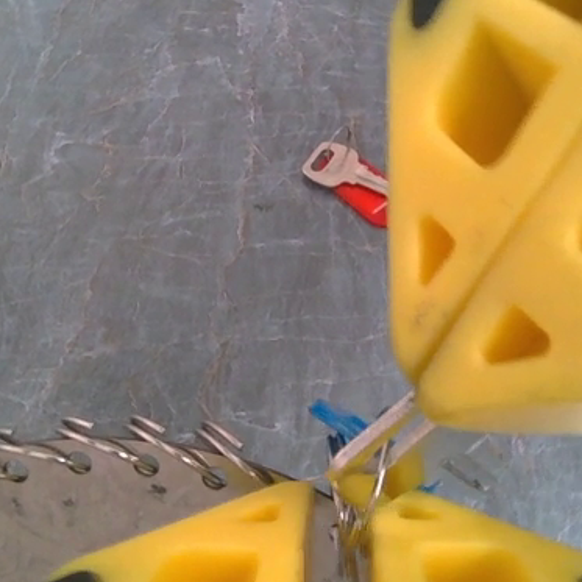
end effector to the silver key axial (centimetres):
19.5
